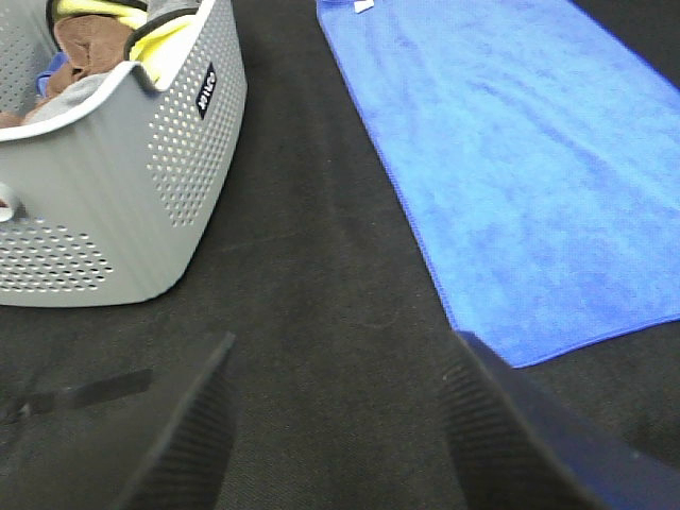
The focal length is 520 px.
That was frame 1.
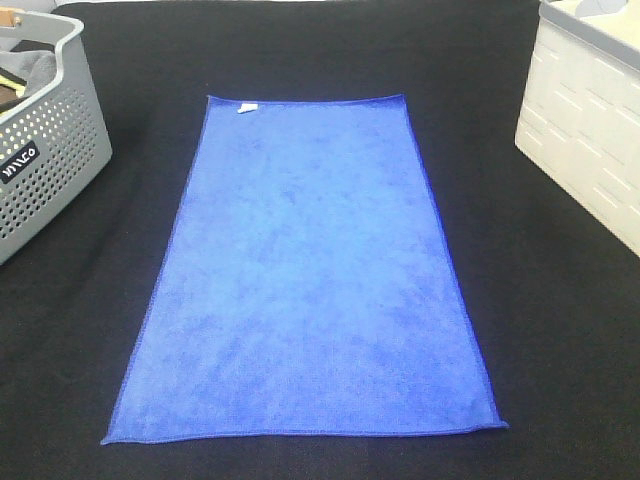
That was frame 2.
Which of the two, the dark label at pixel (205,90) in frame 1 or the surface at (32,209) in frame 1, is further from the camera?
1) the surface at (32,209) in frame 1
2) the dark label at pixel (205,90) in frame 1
2
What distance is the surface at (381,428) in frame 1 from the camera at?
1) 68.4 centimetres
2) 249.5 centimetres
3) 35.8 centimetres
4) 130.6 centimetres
3
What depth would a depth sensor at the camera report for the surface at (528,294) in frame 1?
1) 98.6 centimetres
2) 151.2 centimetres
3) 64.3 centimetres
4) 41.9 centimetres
4
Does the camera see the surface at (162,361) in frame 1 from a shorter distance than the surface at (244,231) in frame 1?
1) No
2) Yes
2
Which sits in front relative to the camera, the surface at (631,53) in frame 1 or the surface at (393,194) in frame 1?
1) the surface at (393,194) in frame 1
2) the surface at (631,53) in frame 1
1
